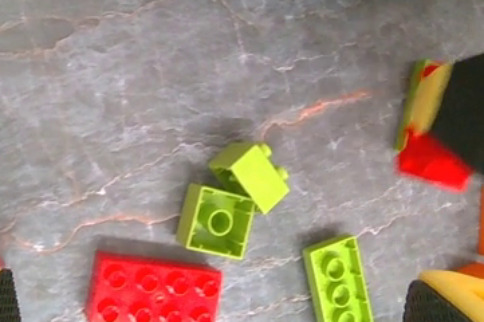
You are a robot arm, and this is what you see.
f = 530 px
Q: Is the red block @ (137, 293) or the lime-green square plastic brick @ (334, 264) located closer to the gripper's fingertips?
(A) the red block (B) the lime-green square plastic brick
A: (A) the red block
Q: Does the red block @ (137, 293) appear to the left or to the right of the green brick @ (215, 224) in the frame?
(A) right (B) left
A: (B) left
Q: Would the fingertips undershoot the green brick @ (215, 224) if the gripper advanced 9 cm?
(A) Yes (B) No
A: (A) Yes
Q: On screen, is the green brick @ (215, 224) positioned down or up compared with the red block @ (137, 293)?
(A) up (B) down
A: (A) up
